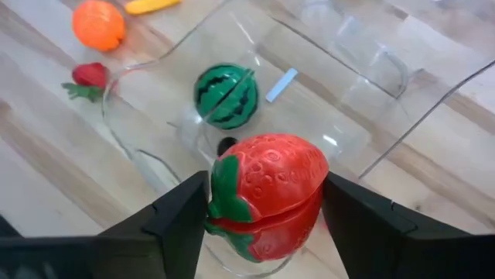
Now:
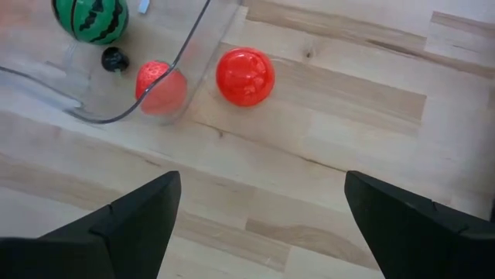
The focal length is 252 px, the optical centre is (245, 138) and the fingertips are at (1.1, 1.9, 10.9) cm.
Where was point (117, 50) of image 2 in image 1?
[233, 141]
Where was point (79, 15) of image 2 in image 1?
[224, 108]
